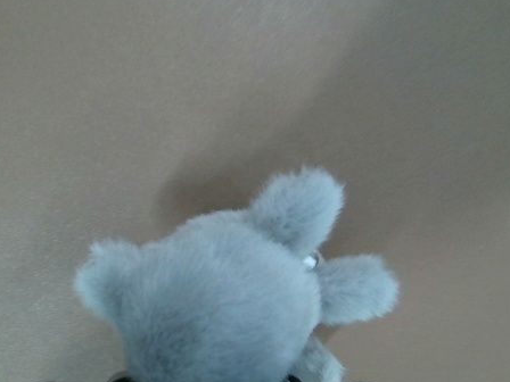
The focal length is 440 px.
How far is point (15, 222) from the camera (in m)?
0.18
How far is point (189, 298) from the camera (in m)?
0.11
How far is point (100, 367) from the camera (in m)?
0.19
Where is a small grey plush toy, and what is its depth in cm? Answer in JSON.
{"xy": [215, 306], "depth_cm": 10.7}
